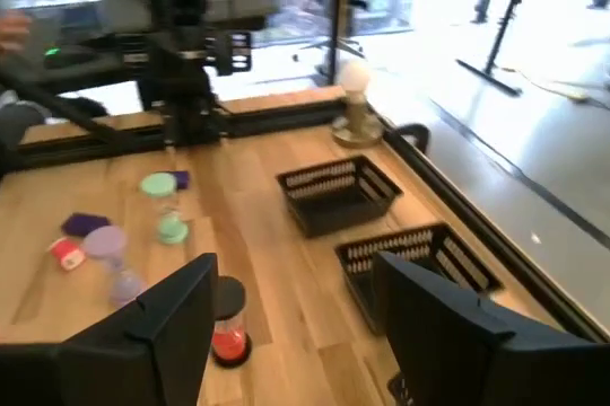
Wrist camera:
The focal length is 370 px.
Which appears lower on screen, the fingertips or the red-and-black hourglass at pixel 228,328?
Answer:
the red-and-black hourglass at pixel 228,328
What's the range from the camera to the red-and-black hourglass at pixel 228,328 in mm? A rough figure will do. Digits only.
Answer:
346
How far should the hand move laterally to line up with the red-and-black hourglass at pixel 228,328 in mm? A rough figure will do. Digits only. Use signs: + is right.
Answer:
-48
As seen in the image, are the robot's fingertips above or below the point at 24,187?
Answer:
below
